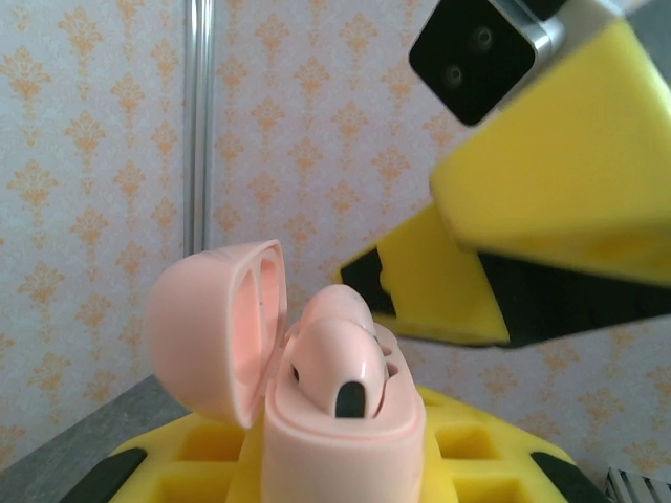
Guess how far the lid at [216, 325] is from the lens. (Unit: mm) Format: JSON
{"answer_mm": 52}
Taking 90 mm as the threshold, is the point at [564, 148] beyond it from the camera? Format: JSON
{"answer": false}
Estimate the distance from the camera to the pink case at [346, 445]. (Unit: mm) Format: JSON
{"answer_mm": 49}
am i right that the point at [613, 197] is further from camera than the point at [661, 363]
Format: JSON
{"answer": false}
From where this photo was taken, how far away is the point at [437, 374], in mm? Format: JSON
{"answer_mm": 671}
How much distance separates the camera from the point at [297, 153], in mm? Format: JSON
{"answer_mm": 675}
